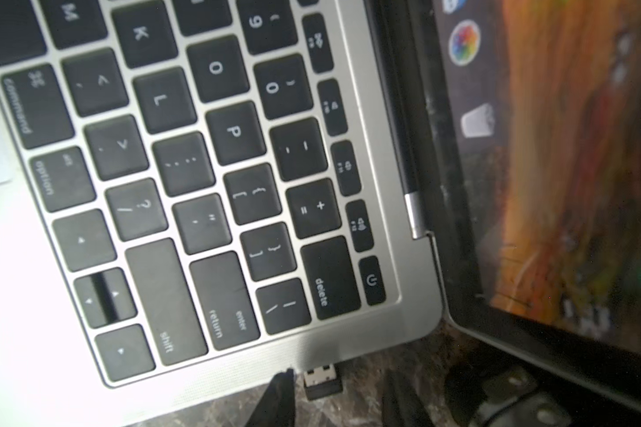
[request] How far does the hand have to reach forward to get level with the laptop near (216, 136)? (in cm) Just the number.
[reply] 3.4
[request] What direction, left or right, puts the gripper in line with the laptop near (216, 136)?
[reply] left
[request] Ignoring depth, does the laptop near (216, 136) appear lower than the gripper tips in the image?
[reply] no
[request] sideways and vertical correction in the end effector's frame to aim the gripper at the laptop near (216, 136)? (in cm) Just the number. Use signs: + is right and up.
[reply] -3.9, 6.6
